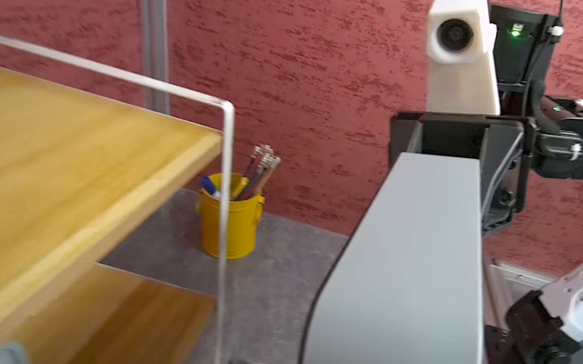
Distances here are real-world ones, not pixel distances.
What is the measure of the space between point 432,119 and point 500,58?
9.2 centimetres

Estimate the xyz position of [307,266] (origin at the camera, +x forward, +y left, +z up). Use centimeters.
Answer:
(68.1, -3.6, -15.0)

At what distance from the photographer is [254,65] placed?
75.2cm

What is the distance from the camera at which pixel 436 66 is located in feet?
0.738

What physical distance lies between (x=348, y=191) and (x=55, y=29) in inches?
21.86

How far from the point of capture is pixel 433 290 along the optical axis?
3.43 inches

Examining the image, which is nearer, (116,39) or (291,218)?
(116,39)

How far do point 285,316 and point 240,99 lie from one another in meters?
0.431

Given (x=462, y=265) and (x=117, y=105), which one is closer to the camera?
(x=462, y=265)

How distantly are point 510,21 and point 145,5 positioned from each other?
68.1 cm

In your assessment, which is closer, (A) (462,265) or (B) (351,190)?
(A) (462,265)

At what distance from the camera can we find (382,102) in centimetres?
69.7

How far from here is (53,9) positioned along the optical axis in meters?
0.586

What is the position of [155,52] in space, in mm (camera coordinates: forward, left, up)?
(786, 259, 240)

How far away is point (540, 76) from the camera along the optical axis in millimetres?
275

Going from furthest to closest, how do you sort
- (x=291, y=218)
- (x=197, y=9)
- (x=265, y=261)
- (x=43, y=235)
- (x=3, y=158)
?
(x=291, y=218) > (x=197, y=9) > (x=265, y=261) > (x=3, y=158) > (x=43, y=235)

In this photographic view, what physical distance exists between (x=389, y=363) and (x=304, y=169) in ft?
2.436

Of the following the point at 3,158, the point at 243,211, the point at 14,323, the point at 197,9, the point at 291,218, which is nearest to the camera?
the point at 14,323

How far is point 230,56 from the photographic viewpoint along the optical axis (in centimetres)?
76.0

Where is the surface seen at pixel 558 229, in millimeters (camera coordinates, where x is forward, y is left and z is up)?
(688, -584, -97)

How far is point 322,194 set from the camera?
82.8 centimetres

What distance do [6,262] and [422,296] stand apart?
16.5 centimetres

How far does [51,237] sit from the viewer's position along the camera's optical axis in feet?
0.596
